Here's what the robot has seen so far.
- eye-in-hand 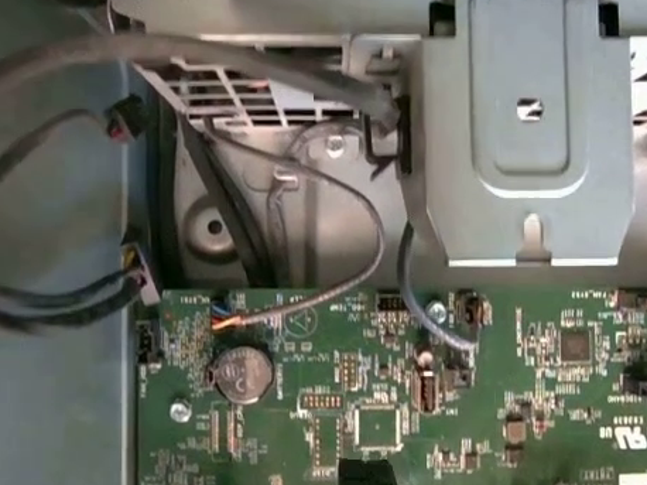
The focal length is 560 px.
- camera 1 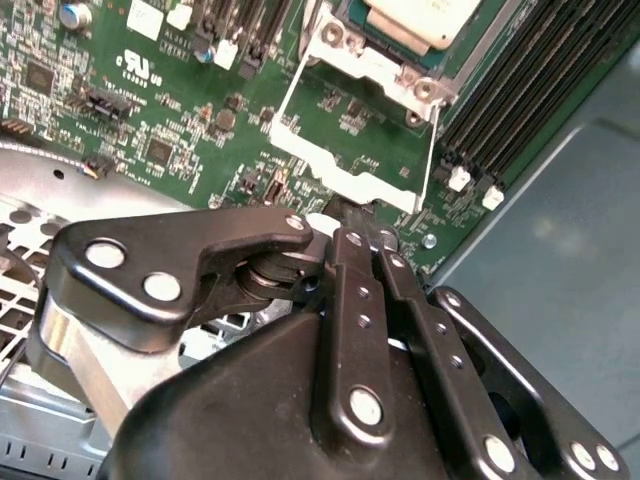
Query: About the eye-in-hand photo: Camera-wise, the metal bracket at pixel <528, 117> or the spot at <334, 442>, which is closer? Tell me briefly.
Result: The metal bracket at pixel <528, 117> is closer to the camera.
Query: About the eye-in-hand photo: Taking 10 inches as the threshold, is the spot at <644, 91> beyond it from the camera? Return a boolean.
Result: false
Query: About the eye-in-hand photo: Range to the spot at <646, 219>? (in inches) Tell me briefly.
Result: Estimated at 8.7 inches.
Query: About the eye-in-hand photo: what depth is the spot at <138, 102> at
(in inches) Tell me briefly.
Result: Somewhere near 6.8 inches.
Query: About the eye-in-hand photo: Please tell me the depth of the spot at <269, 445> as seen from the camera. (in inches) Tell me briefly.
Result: About 8.1 inches.
